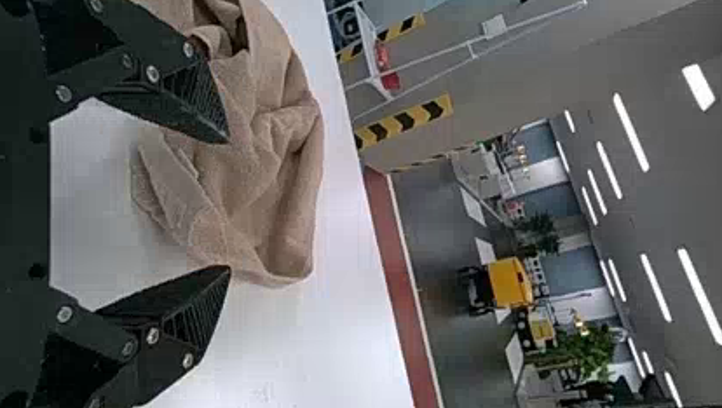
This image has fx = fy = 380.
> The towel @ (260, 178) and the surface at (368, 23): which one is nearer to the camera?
The towel @ (260, 178).
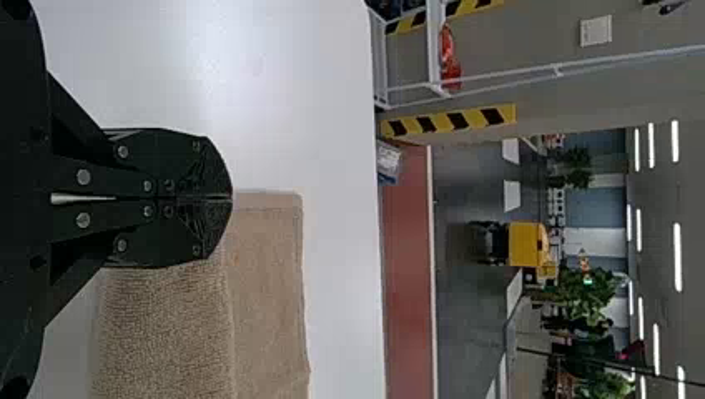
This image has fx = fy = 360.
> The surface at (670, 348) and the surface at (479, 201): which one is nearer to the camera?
The surface at (479, 201).
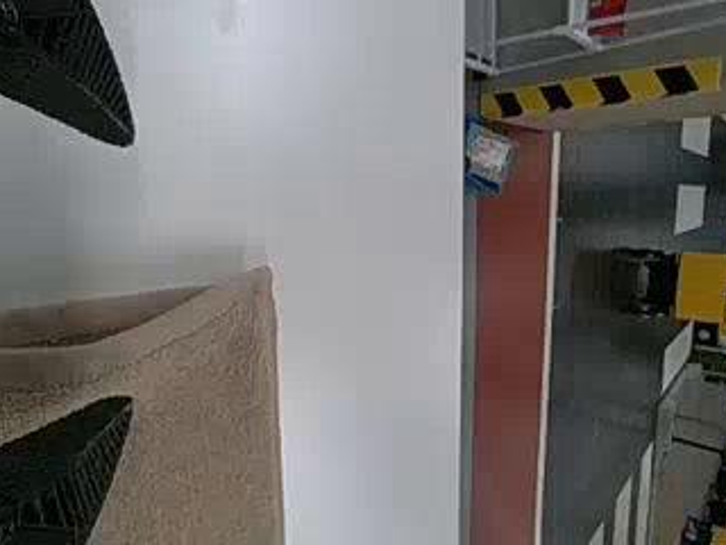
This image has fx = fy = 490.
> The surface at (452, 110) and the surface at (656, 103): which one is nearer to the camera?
The surface at (452, 110).
